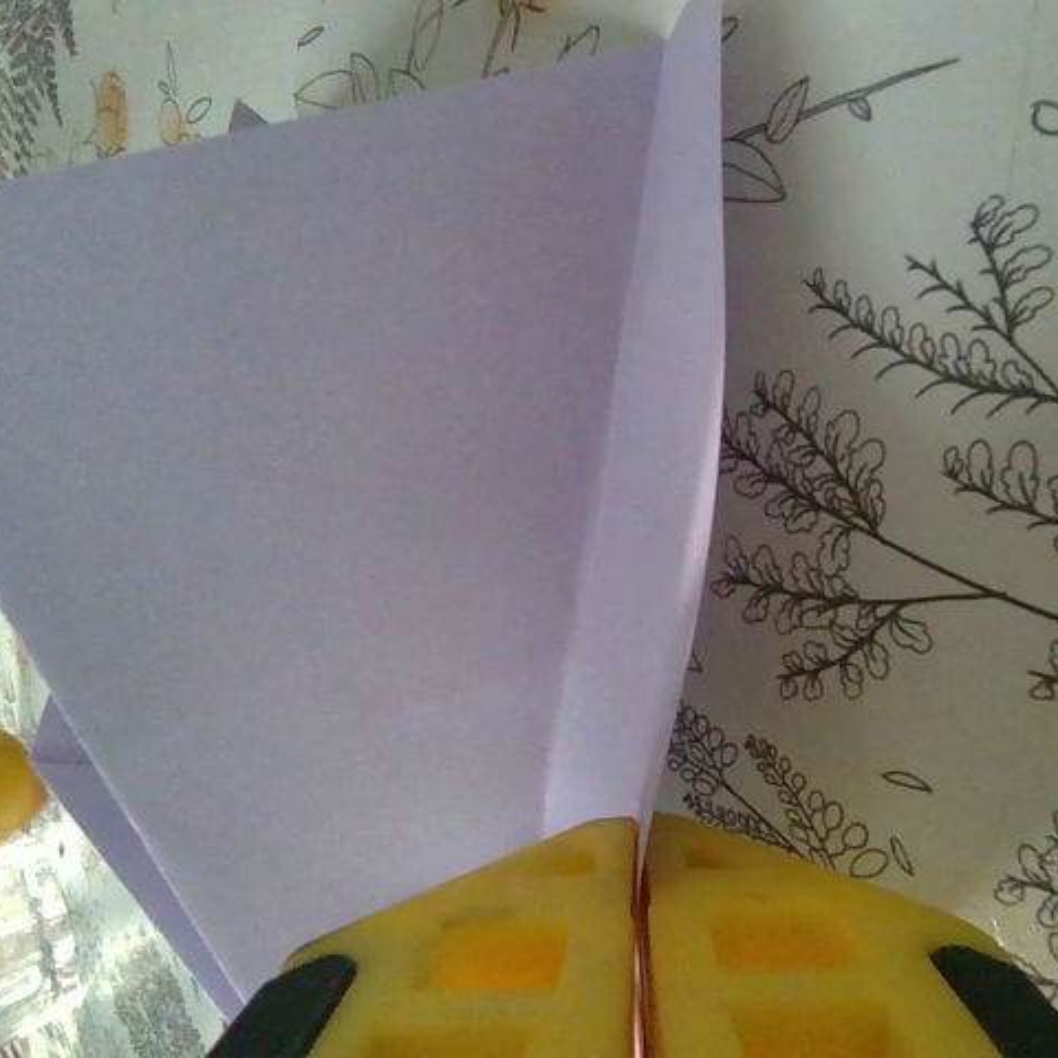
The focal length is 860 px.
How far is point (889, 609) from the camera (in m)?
0.084
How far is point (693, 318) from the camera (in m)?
0.089
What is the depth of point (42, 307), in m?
0.076
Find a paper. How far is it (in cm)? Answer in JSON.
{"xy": [316, 523], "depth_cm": 9.0}
